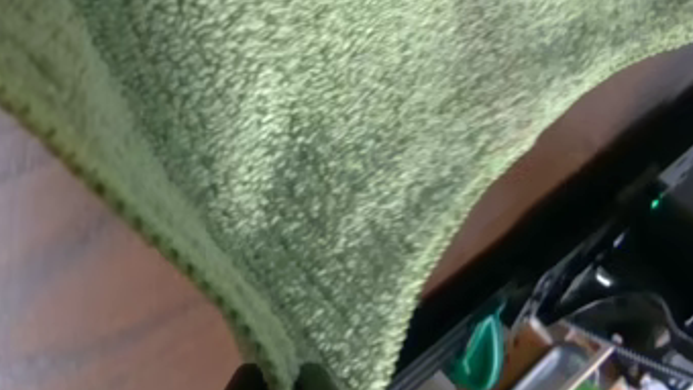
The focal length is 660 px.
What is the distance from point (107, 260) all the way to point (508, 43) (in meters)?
0.114

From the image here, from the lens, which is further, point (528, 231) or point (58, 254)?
point (528, 231)

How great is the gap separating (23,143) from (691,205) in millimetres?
405

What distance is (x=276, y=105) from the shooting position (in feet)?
0.429

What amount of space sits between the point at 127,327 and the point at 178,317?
0.061 feet

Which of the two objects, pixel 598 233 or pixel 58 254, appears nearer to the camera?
pixel 58 254

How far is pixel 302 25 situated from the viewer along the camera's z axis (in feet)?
0.409

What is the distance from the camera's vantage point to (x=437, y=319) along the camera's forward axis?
355 millimetres

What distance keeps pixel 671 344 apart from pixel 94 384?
34.1 centimetres

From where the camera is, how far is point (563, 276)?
16.21 inches

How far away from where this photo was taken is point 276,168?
13.8 cm

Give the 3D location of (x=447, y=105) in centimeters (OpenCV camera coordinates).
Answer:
(2.5, -2.3, 16.8)

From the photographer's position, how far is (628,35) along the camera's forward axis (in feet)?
0.665

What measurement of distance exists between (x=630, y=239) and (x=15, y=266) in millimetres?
373

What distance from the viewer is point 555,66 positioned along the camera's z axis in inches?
7.36

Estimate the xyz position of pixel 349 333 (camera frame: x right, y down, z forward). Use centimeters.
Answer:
(0.0, 3.2, 15.5)

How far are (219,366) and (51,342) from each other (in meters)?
0.083

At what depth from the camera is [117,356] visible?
6.85 inches

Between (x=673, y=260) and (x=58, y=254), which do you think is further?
(x=673, y=260)

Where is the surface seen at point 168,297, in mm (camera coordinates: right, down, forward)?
(-48, 27, 173)

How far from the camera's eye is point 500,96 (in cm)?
17.7
